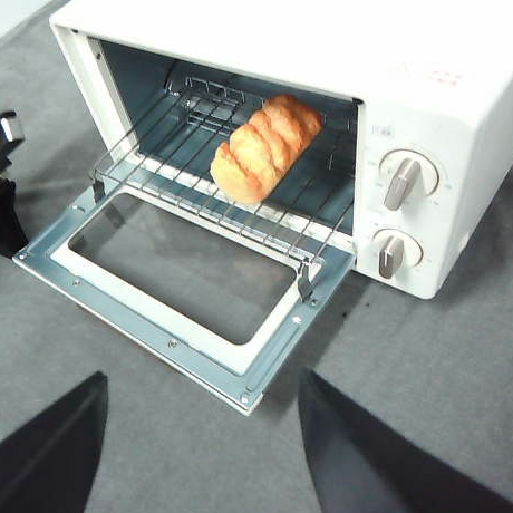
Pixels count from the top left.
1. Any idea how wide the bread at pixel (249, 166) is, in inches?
It measures about 2.0 inches.
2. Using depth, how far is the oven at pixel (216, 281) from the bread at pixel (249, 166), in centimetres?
Just about 12.9 centimetres.
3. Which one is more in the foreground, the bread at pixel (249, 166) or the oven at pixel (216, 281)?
Should be the bread.
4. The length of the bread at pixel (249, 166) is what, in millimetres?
Best guess, 100 millimetres.
